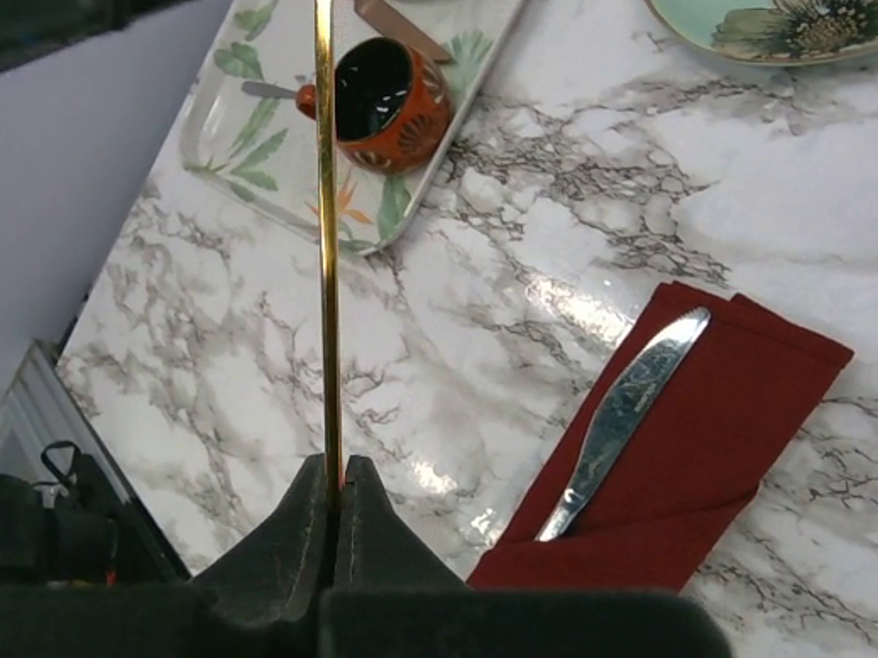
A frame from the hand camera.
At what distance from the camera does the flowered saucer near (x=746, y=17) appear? 34.0 cm
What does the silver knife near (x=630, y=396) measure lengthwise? 13.6 cm
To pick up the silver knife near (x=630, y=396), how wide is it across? 2.1 cm
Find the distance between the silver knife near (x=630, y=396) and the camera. 33.4 cm
